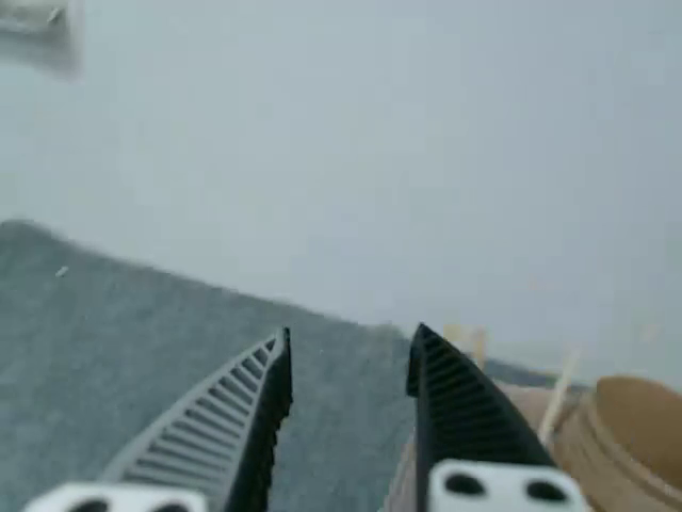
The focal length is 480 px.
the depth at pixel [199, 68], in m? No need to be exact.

0.38m

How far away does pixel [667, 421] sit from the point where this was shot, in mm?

226mm

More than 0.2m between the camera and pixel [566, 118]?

Yes

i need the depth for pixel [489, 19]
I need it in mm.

316mm

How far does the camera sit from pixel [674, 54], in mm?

299mm

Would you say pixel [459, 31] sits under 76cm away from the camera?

Yes

